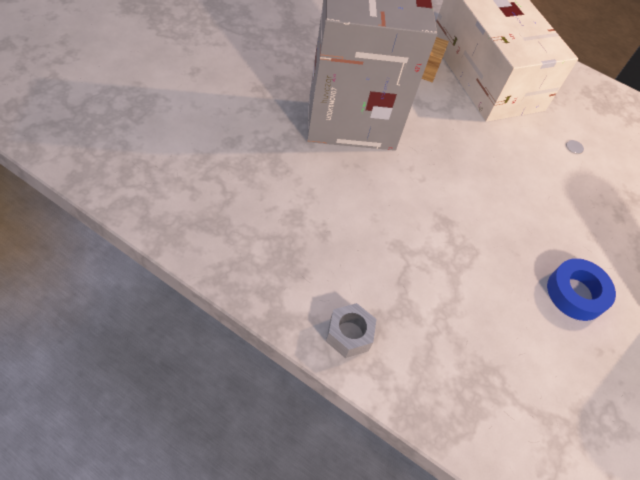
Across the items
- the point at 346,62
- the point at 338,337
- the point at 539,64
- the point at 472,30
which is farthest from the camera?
the point at 472,30

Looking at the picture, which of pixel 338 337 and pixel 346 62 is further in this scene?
pixel 346 62

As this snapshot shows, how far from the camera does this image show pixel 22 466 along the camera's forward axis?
3.462 ft

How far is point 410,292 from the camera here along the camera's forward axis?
20.51 inches

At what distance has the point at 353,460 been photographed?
3.729 feet

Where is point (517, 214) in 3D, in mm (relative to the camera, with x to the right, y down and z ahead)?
(211, -27, 589)

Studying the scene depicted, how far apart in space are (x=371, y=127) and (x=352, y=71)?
7.8cm

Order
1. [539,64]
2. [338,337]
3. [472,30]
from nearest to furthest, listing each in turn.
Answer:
[338,337]
[539,64]
[472,30]

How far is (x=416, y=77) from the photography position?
1.735 feet

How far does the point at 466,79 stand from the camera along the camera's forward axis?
2.224 ft

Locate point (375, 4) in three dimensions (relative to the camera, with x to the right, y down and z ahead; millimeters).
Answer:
(50, -213, 499)

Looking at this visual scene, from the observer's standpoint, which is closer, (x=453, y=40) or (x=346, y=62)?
(x=346, y=62)

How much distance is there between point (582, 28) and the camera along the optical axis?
2078 mm

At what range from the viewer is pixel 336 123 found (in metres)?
0.582

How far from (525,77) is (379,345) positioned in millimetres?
349

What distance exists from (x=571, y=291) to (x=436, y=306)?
0.130 m

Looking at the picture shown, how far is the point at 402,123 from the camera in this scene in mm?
581

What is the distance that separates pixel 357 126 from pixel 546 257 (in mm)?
237

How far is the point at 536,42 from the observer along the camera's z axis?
623 millimetres

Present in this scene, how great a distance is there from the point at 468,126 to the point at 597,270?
22.1 cm

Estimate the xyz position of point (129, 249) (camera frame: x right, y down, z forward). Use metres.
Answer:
(-0.180, 0.009, 0.520)

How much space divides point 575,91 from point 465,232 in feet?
0.971
